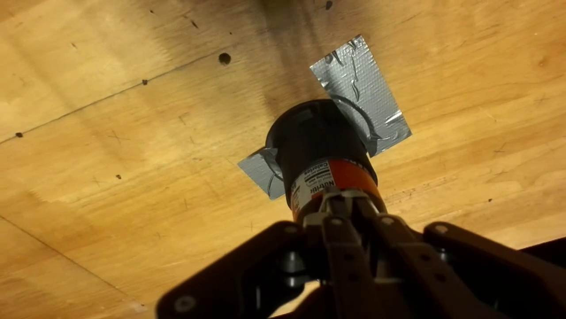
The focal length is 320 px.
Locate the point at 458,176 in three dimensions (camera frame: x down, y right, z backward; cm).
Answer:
(1.8, 20.8, -38.6)

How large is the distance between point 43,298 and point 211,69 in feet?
1.473

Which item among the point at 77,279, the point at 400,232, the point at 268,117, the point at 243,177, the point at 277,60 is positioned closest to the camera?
the point at 400,232

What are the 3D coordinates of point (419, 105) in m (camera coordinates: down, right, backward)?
(-0.054, 0.131, -0.313)

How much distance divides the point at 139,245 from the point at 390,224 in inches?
14.68

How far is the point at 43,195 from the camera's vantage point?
338mm

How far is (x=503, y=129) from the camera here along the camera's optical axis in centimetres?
34.5

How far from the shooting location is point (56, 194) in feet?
1.113

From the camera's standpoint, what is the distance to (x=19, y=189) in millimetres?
329

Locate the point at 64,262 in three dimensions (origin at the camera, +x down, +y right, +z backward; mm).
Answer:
(129, -283, -419)

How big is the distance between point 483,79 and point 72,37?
34.6cm

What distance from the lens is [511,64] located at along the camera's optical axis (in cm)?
29.3

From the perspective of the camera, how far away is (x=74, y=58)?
24.8 cm

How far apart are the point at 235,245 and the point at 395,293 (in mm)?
362

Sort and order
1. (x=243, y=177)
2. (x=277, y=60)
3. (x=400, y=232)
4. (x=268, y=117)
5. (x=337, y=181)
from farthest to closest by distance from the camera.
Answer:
(x=243, y=177), (x=268, y=117), (x=277, y=60), (x=337, y=181), (x=400, y=232)

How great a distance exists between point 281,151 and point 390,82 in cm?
11.6

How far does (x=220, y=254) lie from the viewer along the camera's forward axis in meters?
0.443

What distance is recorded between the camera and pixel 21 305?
0.479 metres

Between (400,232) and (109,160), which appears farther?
(109,160)

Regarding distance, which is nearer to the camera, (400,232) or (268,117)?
(400,232)

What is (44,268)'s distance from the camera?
1.393 feet

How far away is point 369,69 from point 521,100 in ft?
0.548

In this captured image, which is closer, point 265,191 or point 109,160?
point 109,160
